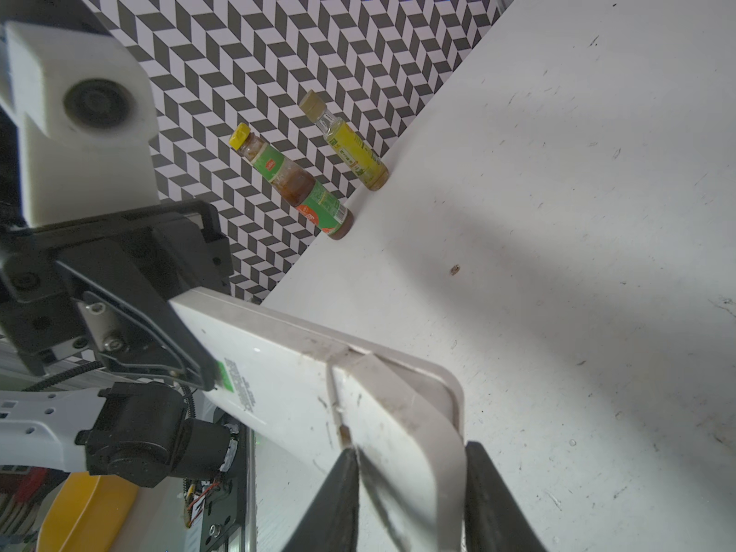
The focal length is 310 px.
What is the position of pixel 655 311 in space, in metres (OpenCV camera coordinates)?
(0.175, 0.019, 0.169)

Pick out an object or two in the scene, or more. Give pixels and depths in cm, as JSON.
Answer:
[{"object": "battery cover", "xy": [386, 411], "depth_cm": 6.9}, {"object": "remote control", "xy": [280, 382], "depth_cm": 10.3}]

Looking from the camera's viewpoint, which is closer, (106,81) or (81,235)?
(106,81)

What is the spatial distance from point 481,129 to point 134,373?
41.8 centimetres

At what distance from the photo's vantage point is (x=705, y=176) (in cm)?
18.6

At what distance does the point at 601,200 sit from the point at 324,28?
1.608ft

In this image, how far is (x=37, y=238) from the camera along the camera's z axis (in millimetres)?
142

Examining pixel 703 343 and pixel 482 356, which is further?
pixel 482 356

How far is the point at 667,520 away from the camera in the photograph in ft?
0.413

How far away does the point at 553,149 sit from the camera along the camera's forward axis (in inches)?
11.45

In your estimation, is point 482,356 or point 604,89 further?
point 604,89

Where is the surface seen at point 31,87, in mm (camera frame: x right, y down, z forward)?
(-106, -56, 112)

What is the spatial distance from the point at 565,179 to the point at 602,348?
6.02 inches

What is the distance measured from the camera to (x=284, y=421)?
0.114 metres

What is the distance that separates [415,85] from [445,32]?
0.092 meters

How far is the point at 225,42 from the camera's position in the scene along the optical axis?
0.491 metres

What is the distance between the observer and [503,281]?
0.838 ft

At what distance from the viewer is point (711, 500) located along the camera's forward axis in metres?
0.119
